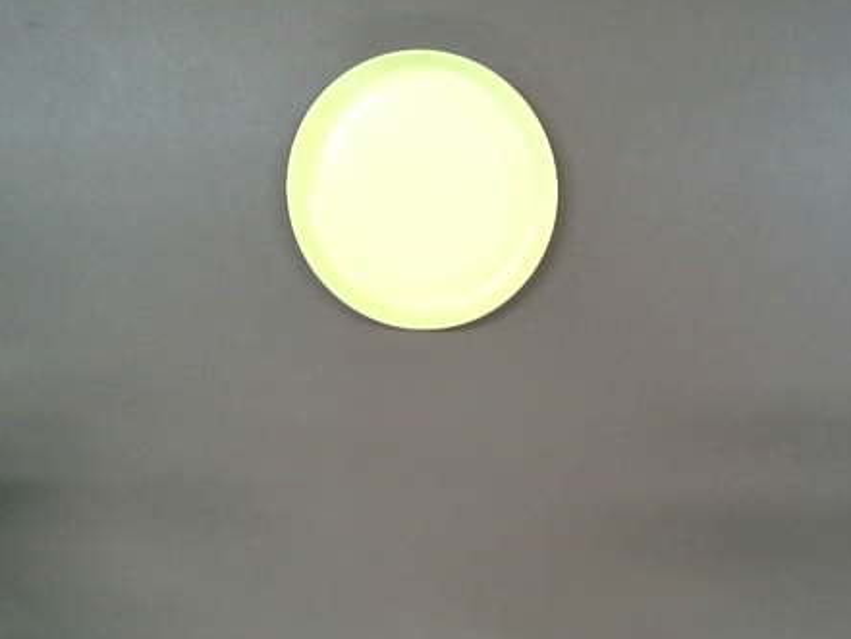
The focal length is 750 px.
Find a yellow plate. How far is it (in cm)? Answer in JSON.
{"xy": [421, 172], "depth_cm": 51.9}
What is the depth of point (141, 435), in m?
0.573
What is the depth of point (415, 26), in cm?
50.4
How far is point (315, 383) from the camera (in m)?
0.561
